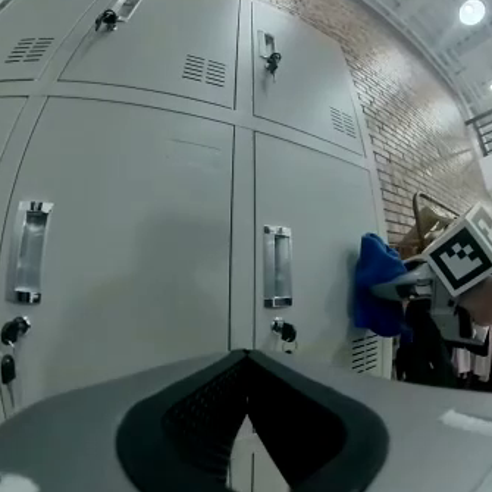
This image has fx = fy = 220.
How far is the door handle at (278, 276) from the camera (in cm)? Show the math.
Real size ≈ 10.9 cm
Edge pixels: (278, 226), (278, 309)
Size in pixels = 309 - 226 = 83 px
Distance = focal length * real size / size in pixels = 220 * 10.9 / 83 = 28.9 cm
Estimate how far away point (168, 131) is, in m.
0.257
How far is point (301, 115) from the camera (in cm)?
36.2
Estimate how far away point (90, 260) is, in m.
0.201
